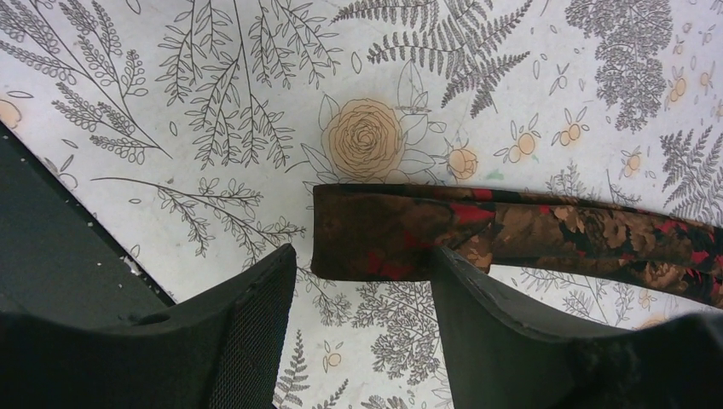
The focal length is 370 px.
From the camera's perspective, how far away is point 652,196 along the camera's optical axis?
0.849ft

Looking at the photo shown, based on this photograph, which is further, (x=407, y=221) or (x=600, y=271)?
(x=600, y=271)

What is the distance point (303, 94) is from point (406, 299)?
0.395ft

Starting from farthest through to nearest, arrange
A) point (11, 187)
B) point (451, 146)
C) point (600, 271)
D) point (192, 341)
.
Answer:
point (600, 271), point (451, 146), point (11, 187), point (192, 341)

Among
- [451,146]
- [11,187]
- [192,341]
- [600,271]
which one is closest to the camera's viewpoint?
[192,341]

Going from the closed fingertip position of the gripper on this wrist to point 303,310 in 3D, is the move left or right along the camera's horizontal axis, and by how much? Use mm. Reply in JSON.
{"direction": "left", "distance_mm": 30}

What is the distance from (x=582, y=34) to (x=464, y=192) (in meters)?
0.12

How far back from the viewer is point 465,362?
0.319 ft

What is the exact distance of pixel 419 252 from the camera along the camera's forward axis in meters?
0.15

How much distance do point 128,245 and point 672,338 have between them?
6.83 inches

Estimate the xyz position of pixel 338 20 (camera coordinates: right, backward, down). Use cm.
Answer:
(-1.2, -16.3, -8.3)

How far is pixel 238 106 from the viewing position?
0.16 metres

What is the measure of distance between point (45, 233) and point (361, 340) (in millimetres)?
149

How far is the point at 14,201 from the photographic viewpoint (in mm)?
135

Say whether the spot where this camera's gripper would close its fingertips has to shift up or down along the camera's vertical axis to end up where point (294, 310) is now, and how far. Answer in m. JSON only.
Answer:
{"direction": "down", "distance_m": 0.032}

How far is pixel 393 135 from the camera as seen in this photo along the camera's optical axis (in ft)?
0.60

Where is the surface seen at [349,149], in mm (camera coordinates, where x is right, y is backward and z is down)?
(-7, -176, -28)

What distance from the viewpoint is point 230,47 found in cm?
15.0

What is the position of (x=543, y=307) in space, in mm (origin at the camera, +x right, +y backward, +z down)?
(42, -85, 23)

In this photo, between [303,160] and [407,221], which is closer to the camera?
[407,221]

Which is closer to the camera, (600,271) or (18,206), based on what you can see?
(18,206)

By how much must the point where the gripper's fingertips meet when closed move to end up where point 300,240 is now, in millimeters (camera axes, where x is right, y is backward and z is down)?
(-30, -28, -3)

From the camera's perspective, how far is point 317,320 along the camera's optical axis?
0.19 m

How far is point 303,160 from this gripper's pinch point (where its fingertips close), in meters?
0.05

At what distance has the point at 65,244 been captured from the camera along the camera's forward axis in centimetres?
14.4

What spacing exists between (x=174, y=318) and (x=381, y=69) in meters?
0.14

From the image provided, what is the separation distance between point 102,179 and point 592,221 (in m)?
0.26
